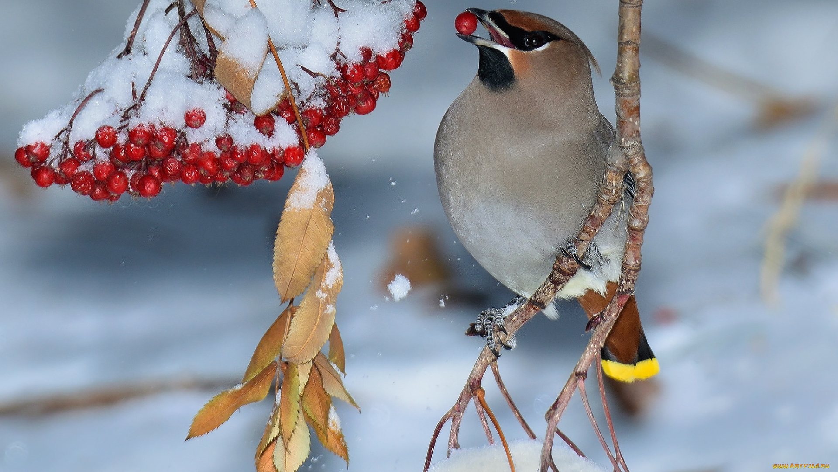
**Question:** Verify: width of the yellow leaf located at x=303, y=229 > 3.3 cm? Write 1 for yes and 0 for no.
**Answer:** 0

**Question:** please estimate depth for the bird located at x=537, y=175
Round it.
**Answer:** Somewhere near 53 cm.

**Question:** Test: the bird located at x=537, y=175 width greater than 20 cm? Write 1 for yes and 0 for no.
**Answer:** 0

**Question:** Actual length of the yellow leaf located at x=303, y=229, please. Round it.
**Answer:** I'd put the yellow leaf located at x=303, y=229 at 6 cm.

